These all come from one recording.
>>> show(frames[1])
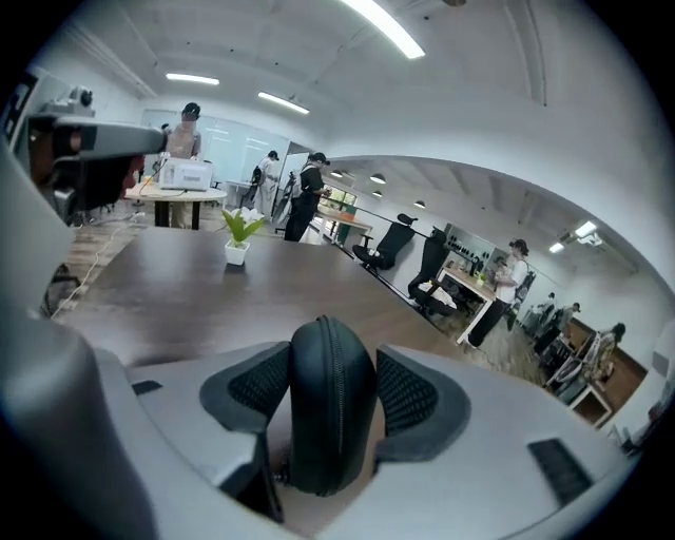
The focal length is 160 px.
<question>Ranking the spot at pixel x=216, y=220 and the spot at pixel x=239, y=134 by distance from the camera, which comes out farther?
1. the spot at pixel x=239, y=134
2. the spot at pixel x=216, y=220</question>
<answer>1.</answer>
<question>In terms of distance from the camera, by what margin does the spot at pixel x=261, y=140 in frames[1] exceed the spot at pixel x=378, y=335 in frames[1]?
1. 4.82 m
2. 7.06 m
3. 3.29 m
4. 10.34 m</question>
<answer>3.</answer>
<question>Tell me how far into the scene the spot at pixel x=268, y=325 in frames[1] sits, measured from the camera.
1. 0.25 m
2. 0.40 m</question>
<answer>1.</answer>
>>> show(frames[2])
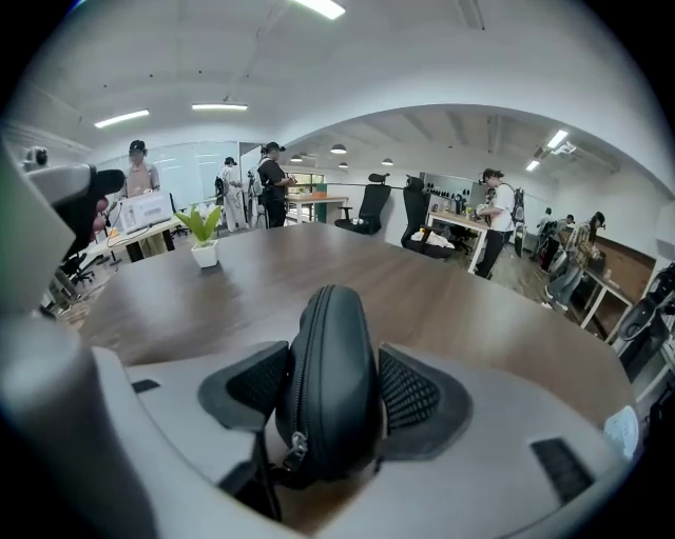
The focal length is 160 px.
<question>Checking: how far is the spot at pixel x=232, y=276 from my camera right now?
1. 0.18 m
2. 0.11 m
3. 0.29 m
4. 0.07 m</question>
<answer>3.</answer>
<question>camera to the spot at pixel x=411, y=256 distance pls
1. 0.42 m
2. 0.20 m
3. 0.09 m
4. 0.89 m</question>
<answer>1.</answer>
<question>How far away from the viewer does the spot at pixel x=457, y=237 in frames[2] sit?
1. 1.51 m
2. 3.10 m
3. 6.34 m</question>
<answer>2.</answer>
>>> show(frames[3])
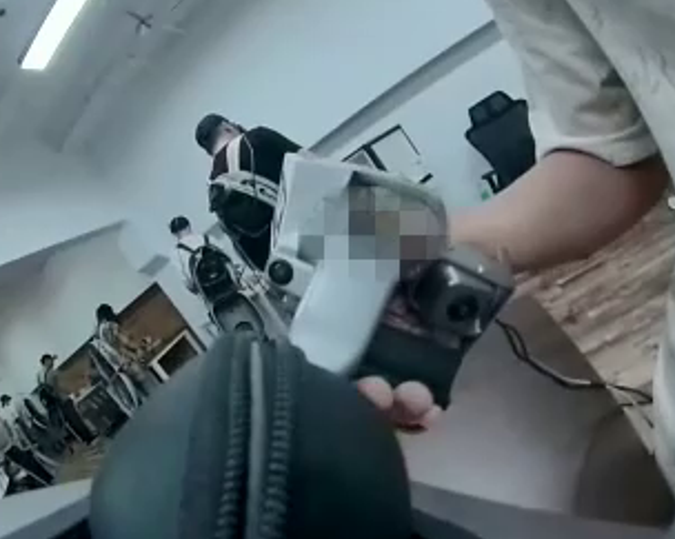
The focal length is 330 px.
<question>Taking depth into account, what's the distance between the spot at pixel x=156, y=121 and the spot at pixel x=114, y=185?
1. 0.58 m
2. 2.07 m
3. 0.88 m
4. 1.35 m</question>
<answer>3.</answer>
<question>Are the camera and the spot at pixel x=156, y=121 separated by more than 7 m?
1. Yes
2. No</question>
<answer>2.</answer>
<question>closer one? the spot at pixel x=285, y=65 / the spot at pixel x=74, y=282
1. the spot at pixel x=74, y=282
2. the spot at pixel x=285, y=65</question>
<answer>2.</answer>
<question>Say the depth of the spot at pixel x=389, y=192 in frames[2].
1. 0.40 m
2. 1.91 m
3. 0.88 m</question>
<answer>2.</answer>
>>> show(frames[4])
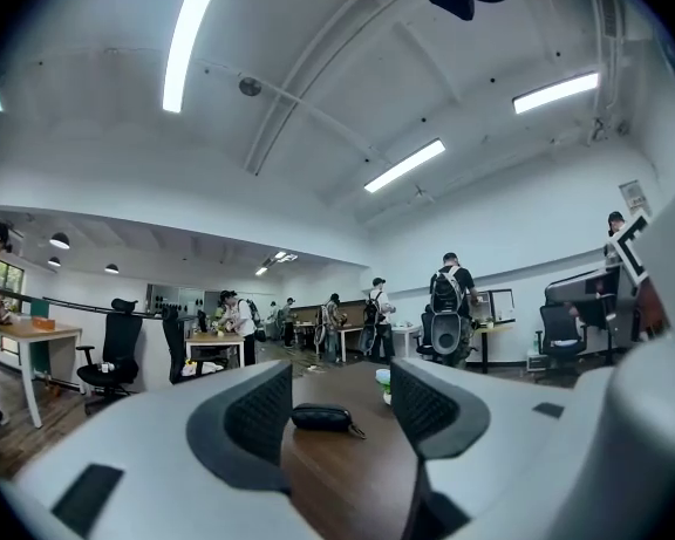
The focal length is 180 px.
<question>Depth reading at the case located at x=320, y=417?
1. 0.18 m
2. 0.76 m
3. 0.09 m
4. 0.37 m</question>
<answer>4.</answer>
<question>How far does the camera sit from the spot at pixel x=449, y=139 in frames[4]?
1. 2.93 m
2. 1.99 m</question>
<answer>2.</answer>
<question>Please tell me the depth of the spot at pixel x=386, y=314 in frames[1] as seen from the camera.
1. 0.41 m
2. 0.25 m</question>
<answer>1.</answer>
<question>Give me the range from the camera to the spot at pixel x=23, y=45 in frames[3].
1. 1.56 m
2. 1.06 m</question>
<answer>1.</answer>
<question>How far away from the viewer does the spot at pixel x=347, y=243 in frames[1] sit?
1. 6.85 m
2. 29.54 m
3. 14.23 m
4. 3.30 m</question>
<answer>4.</answer>
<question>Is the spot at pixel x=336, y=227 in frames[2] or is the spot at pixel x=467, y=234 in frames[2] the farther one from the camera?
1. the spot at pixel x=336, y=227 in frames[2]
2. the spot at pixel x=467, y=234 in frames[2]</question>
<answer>2.</answer>
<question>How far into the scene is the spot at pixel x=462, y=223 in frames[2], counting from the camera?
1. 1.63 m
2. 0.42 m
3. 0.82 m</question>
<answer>1.</answer>
